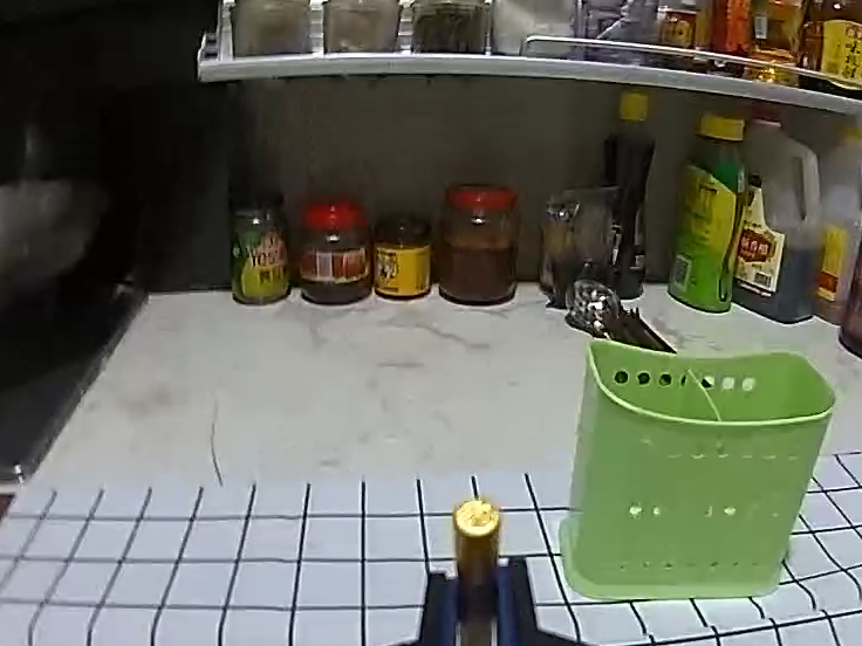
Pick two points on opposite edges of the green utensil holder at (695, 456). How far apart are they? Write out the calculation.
Physical size ≈ 15.2 cm
Edges: (677, 597), (714, 357)
Apparent size = √((714 − 677)² + (597 − 357)²) = 243 px
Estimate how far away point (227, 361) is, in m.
0.691
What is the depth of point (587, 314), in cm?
78.9
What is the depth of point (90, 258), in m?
0.788
